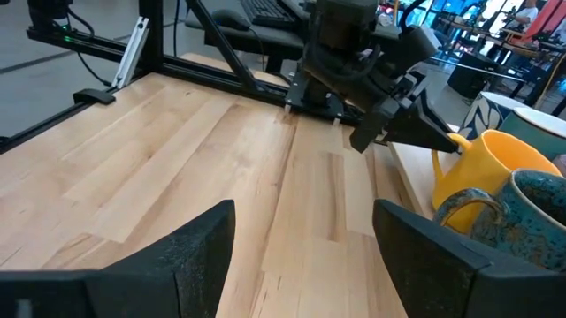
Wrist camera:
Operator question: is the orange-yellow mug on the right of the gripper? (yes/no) yes
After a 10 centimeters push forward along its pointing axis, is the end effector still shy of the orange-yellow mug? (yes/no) yes
